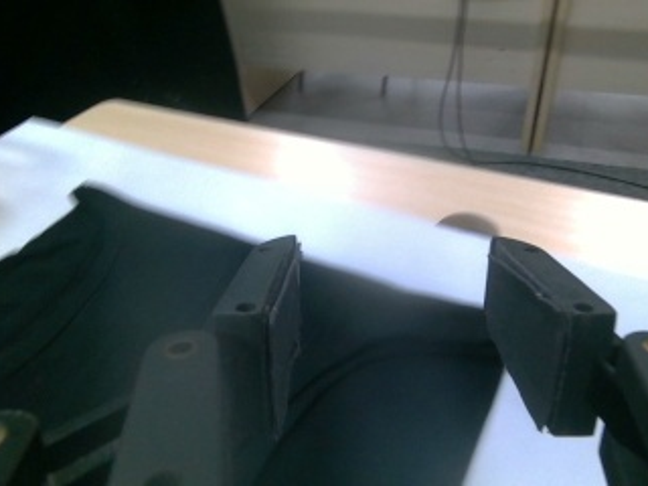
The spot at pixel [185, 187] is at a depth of 16.0 in.
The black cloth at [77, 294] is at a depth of 12.9 in.
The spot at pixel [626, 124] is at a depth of 57.8 in.
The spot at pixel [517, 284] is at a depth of 3.3 in.
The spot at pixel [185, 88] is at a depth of 57.4 in.
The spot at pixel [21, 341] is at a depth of 12.0 in.
